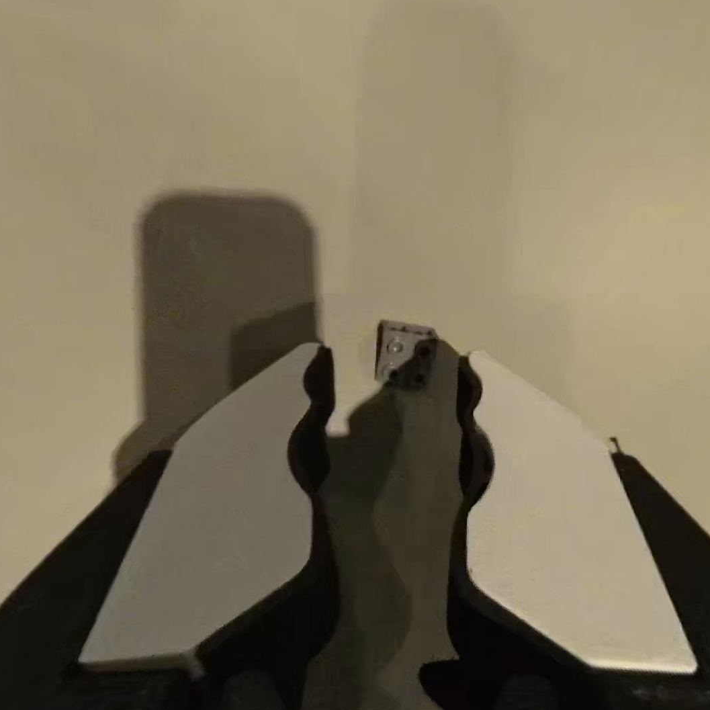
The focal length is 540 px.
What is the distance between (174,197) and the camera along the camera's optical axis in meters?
0.164

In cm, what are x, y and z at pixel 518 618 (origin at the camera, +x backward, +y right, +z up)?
(-6.3, 2.0, -3.3)

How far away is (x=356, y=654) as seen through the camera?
0.477 feet

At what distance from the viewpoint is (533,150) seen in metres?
0.182

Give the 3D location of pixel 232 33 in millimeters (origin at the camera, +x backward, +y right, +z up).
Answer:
(-175, -35, 96)

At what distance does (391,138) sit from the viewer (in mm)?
176

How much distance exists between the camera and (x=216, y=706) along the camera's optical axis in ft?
0.210

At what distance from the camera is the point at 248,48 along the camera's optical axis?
17.5 cm

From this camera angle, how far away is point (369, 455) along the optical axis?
6.17 inches

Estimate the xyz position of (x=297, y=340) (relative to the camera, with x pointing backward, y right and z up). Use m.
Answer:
(-0.161, -0.016, 0.003)

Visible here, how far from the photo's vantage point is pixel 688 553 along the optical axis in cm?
7.0

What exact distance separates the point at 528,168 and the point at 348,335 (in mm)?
83

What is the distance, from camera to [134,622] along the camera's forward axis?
0.215 ft
